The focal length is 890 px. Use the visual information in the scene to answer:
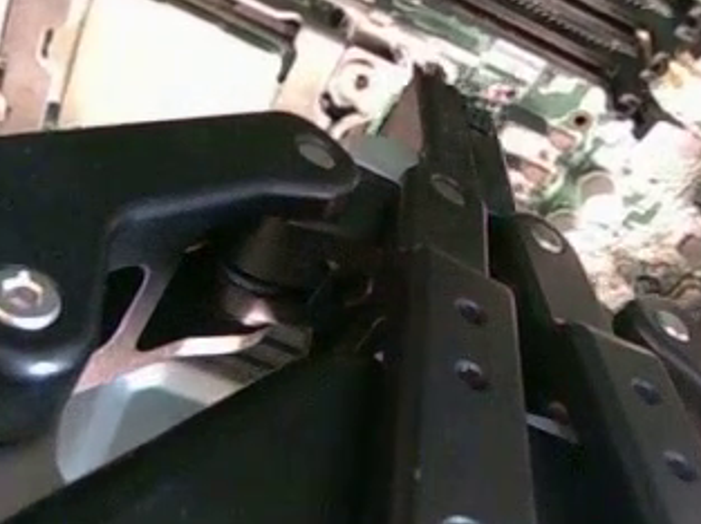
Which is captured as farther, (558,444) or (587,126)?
(587,126)

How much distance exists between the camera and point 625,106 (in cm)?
15.9

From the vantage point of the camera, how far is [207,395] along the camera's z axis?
25.4 cm

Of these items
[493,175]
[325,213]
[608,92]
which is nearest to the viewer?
[325,213]

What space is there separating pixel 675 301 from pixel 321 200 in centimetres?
12.9

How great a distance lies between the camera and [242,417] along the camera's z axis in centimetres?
7.7

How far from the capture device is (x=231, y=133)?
0.109m

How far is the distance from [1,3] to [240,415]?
128 millimetres

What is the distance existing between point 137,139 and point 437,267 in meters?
0.036

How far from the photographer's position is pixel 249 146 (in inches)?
4.25

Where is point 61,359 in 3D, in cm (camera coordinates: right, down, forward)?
(-2.3, 0.8, 7.1)

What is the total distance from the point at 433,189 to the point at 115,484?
0.070 m

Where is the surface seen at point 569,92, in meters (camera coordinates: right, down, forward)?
(0.044, -0.034, 0.175)

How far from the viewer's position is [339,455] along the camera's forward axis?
78 mm

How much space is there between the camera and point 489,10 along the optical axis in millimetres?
159

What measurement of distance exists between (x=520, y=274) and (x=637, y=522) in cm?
4.4

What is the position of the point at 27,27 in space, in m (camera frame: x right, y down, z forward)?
(-0.064, -0.047, 0.174)

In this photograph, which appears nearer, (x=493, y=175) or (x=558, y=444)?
(x=558, y=444)

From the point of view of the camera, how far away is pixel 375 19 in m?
0.165

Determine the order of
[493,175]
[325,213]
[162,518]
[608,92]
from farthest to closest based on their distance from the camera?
1. [608,92]
2. [493,175]
3. [325,213]
4. [162,518]

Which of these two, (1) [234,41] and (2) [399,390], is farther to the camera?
(1) [234,41]

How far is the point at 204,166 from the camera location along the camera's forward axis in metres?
0.099

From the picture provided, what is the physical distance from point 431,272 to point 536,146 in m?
0.091
